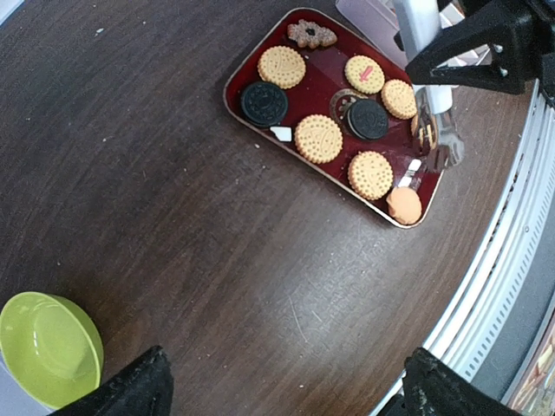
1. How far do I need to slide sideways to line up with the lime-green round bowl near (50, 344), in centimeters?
From here, 23.3 centimeters left.
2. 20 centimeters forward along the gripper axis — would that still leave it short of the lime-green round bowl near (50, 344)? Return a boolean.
False
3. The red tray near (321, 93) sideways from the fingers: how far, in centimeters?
Just about 3.4 centimeters right.
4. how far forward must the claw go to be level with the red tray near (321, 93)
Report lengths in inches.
It's 9.8 inches.
